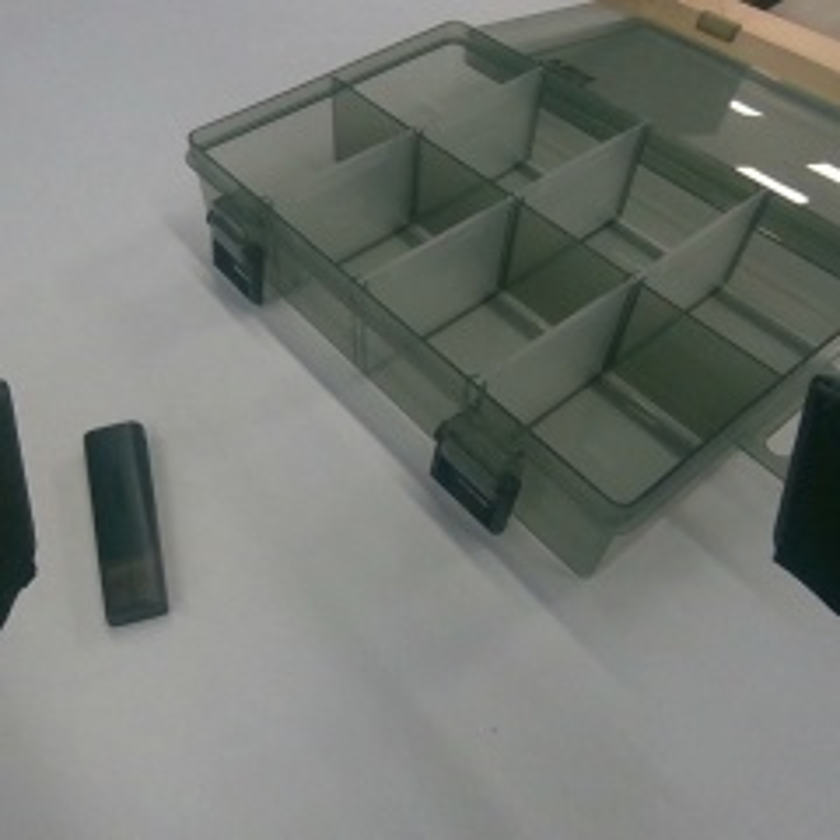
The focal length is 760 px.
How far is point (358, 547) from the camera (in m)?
0.214
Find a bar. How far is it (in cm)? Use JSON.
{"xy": [127, 519], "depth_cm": 21.1}
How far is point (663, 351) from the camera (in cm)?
22.4
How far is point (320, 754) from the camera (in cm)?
18.2
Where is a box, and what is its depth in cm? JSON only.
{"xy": [537, 264], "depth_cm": 25.0}
